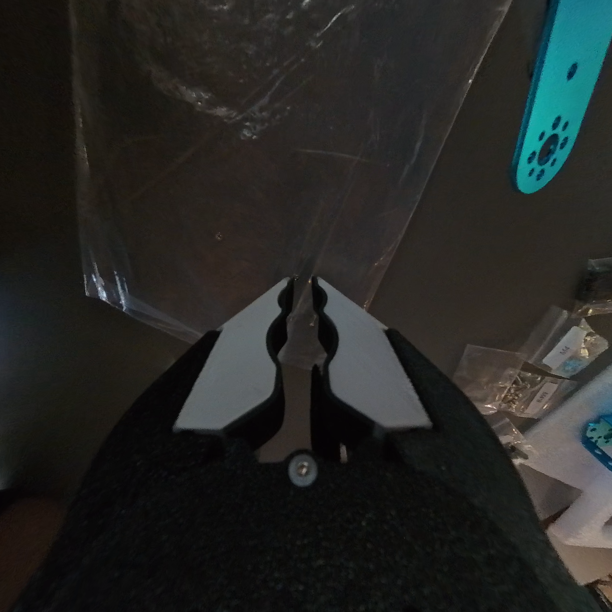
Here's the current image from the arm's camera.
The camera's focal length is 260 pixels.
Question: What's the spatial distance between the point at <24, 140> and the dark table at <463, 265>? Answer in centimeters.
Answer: ~24.2 centimeters

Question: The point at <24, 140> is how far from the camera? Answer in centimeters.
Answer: ~12.6 centimeters

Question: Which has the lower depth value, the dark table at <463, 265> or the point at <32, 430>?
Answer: the dark table at <463, 265>

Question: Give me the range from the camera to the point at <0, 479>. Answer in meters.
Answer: ~0.230 meters

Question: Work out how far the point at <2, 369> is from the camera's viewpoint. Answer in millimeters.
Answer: ~181 millimeters

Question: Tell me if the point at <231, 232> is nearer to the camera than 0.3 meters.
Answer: yes

